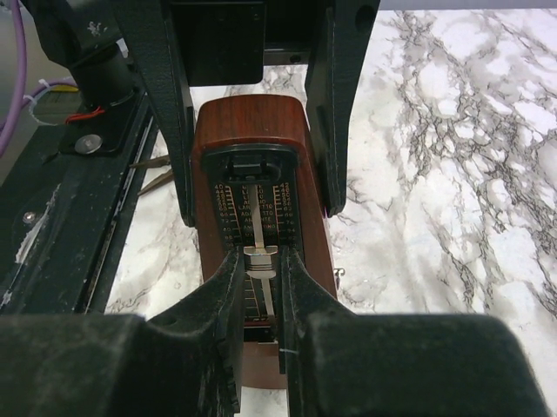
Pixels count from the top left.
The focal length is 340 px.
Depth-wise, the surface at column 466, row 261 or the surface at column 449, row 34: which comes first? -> the surface at column 466, row 261
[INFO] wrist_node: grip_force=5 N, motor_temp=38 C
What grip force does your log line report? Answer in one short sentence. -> The log line reports a grip force of 5 N.
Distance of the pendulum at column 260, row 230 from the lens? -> 13.5 cm
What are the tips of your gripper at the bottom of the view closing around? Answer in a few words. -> The small metal pendulum weight
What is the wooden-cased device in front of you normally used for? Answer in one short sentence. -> It is used to keep a steady beat when playing or practising music.
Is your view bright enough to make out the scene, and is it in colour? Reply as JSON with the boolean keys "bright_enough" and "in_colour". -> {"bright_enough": true, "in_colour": true}
